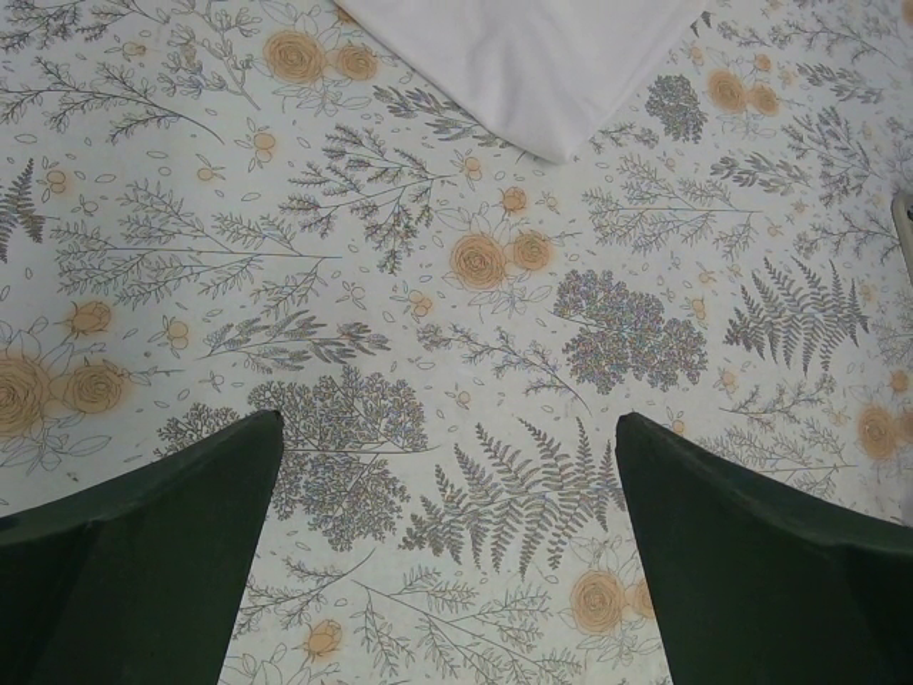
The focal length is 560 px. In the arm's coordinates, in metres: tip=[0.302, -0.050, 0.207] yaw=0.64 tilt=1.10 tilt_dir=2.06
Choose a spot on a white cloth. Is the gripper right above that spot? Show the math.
White cloth: at (539, 70)
Spot straight below the gripper: (355, 445)
Offset right in the picture ≈ 0.115 m
Offset up in the picture ≈ 0.266 m
Picture right, in the arm's axes = (cos(yaw), sin(yaw)) = (cos(0.64), sin(0.64)) = (0.802, 0.597)
Picture up, in the arm's axes = (-sin(yaw), cos(yaw)) = (-0.597, 0.802)
Move = offset right × picture right + offset up × picture up = 0.115 × (0.802, 0.597) + 0.266 × (-0.597, 0.802) = (-0.067, 0.282) m
Target = tip + move = (0.302, -0.050) + (-0.067, 0.282) = (0.235, 0.232) m
Length of the move = √((-0.067)² + 0.282²) = 0.290 m
Lined up (within 0.02 m)? 0.290 ≥ 0.02, so no
